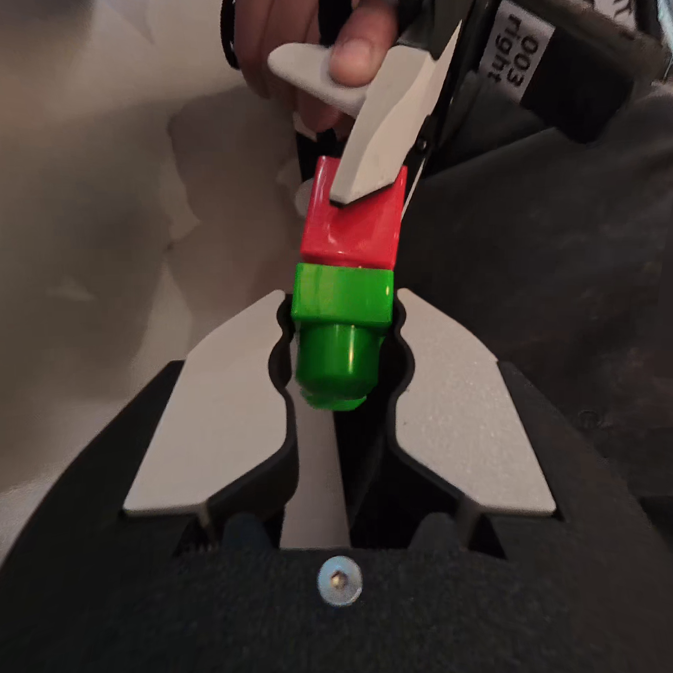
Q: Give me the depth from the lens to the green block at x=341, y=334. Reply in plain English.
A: From the lens, the green block at x=341, y=334 is about 11.1cm away.
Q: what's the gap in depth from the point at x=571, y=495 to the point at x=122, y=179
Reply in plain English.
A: The additional distance from the camera to the point at x=122, y=179, beyond the point at x=571, y=495, is 13.4cm.
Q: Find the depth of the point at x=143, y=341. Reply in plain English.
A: Seen from the camera, the point at x=143, y=341 lies at a depth of 19.2cm.
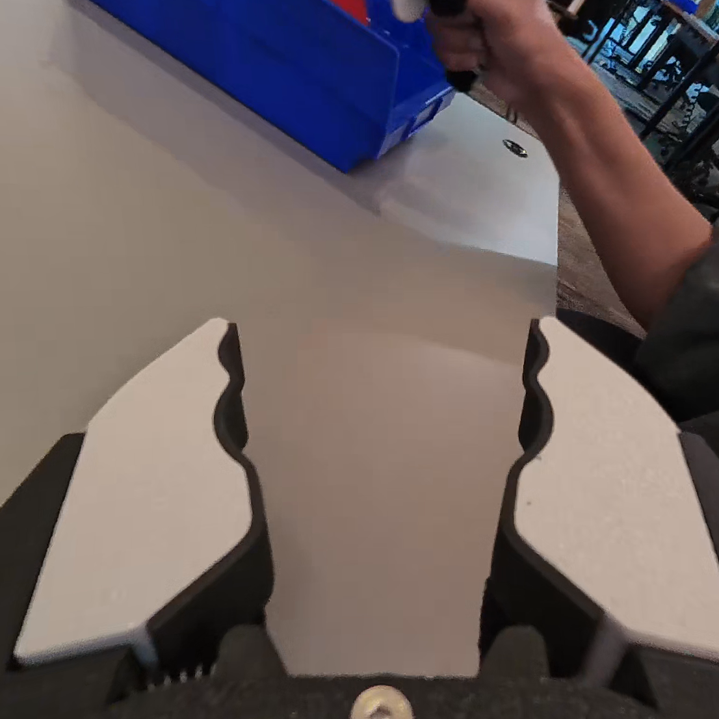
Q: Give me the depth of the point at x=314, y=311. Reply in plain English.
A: From the lens, the point at x=314, y=311 is about 30.6cm away.
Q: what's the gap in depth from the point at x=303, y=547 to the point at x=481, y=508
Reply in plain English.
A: The additional distance from the camera to the point at x=481, y=508, beyond the point at x=303, y=547, is 4.8cm.
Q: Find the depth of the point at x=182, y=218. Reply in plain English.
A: Seen from the camera, the point at x=182, y=218 lies at a depth of 31.2cm.
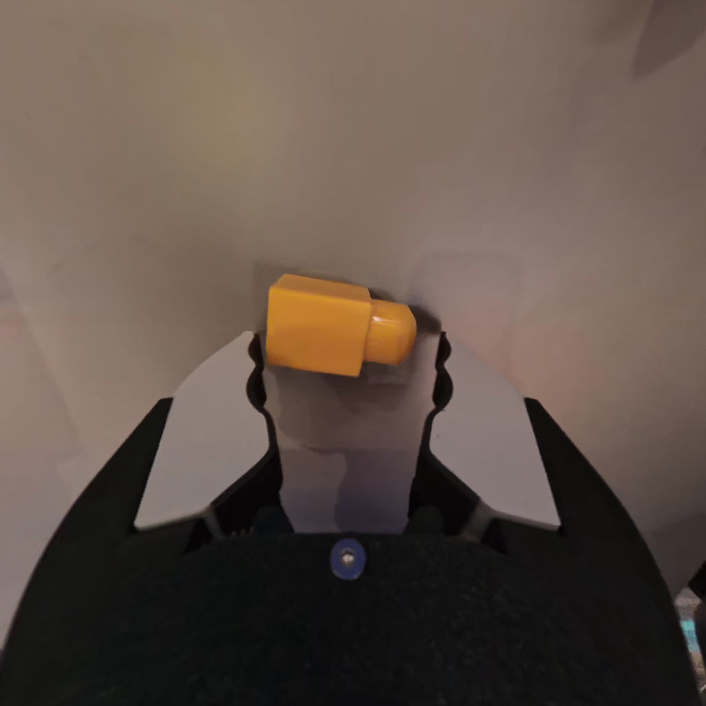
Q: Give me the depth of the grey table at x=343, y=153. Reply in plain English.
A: From the lens, the grey table at x=343, y=153 is about 11.6cm away.
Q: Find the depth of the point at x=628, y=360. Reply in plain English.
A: Seen from the camera, the point at x=628, y=360 lies at a depth of 15.4cm.
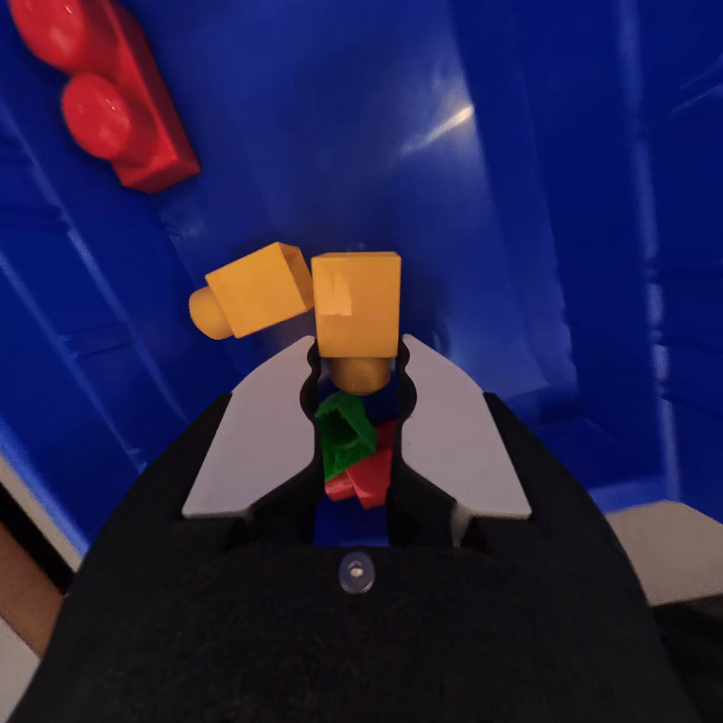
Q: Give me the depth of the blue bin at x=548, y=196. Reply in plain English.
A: From the lens, the blue bin at x=548, y=196 is about 14.1cm away.
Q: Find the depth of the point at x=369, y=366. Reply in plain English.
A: Seen from the camera, the point at x=369, y=366 lies at a depth of 12.3cm.
